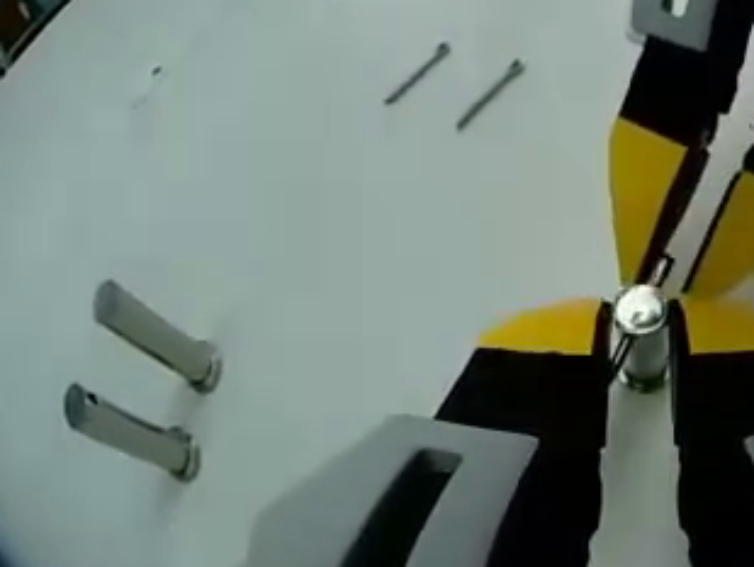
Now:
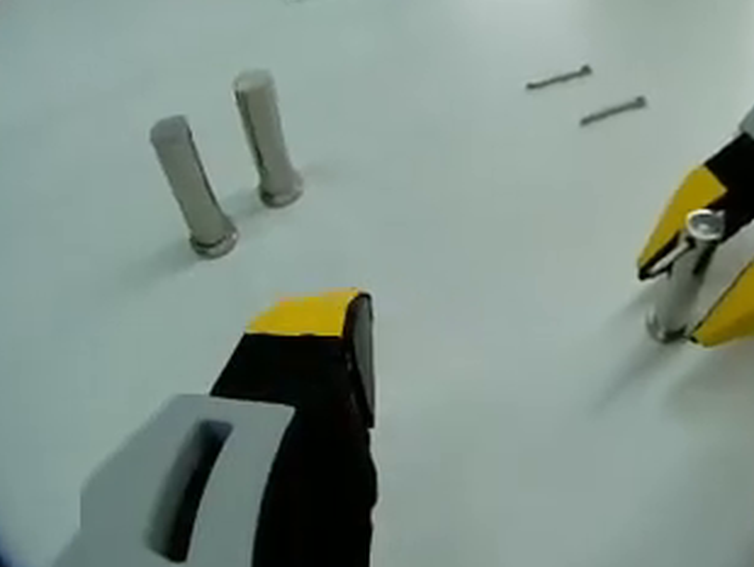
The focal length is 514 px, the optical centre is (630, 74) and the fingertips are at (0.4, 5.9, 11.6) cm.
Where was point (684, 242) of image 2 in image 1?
[625, 337]
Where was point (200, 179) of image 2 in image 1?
[126, 421]
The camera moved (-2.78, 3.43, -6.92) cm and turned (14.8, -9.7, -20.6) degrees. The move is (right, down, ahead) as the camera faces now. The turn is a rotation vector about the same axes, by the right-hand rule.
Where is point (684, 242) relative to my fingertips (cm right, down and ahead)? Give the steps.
Same point in image 1: (625, 337)
Lens distortion: significant, but it mostly cancels in the depth
With the camera's turn undone = (625, 337) rotated by (-14.8, 9.7, 20.6) degrees = (581, 524)
Disparity in y = 524 − 242 = 282 px
Pixels from centre = 524 − 74 = 450 px
Depth = (focal length × move down − pixels from centre × move ahead) ÷ disparity = (514 × 3.43 − 450 × (-6.92)) ÷ 282 = (1763.02 − (-3114)) ÷ 282 = 4877.02 ÷ 282 = 17.3 cm
Right of the camera ≈ 1.9 cm
Down from the camera ≈ 5.9 cm
Offset = (right, down, depth) − fingertips = (1.9, 5.9, 17.3) − (0.4, 5.9, 11.6) = (1.5, 0.0, 5.7) cm
If I closed now, would that point be between the fingertips? no
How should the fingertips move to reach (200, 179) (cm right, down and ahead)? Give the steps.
Same point in image 1: (126, 421)
Lens distortion: too large to triangulate
Estimated depth ≈ 15.8 cm
Right of the camera ≈ -18.3 cm
Down from the camera ≈ 4.5 cm
Offset = (right, down, depth) − fingertips = (-18.3, 4.5, 15.8) − (0.4, 5.9, 11.6) = (-18.7, -1.4, 4.2) cm
If I closed now, would that point be between the fingertips? no
